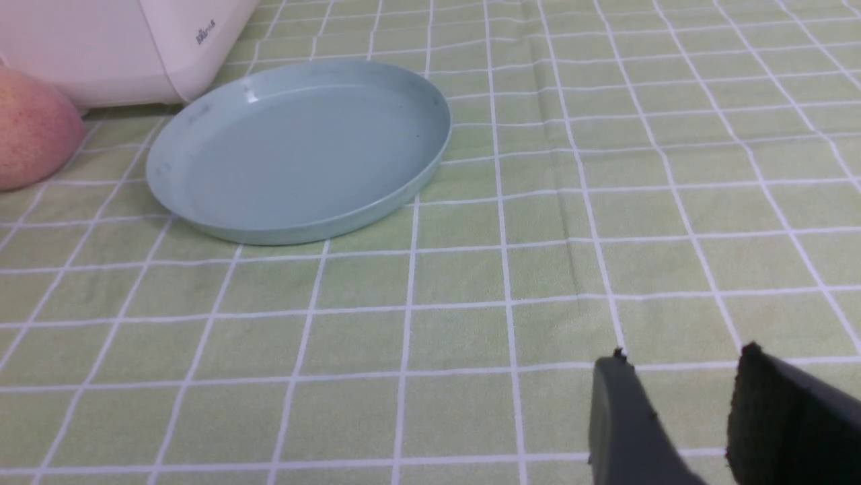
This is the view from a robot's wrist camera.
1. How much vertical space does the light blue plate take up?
Its top is 0.7 in up.
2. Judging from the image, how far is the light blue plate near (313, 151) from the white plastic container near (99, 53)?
6.0 in or so.
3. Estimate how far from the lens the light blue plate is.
15.5 in from the camera.
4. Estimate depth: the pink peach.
I'd say 14.7 in.
